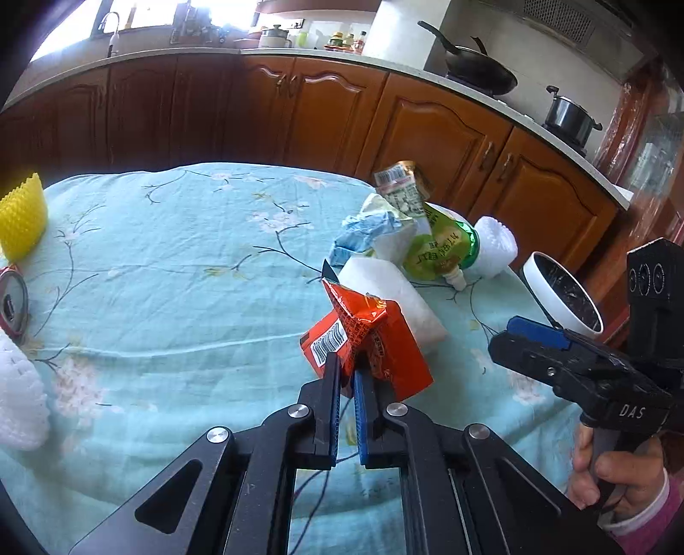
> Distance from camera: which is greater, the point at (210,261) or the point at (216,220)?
the point at (216,220)
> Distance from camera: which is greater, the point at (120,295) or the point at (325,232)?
the point at (325,232)
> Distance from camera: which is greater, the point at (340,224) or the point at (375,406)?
the point at (340,224)
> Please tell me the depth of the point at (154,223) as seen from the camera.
23.4 cm
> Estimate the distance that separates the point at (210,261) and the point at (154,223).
10.4 cm
